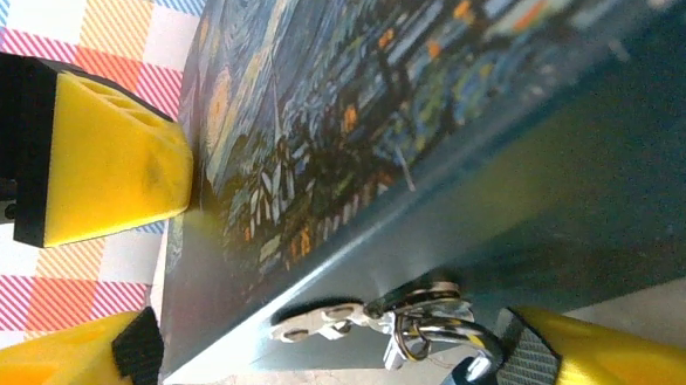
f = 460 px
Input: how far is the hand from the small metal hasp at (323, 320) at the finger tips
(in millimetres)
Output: Around 16 millimetres, I'd say.
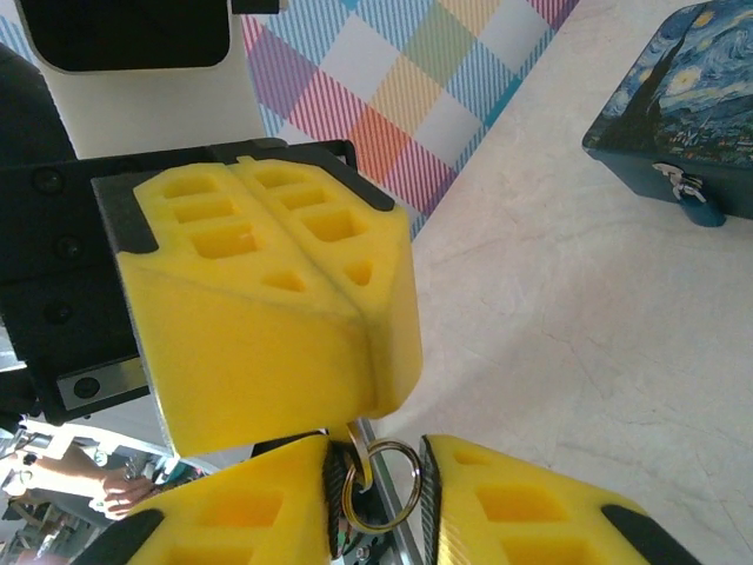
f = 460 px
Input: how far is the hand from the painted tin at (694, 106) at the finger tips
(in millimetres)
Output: Around 340 millimetres, I'd say.
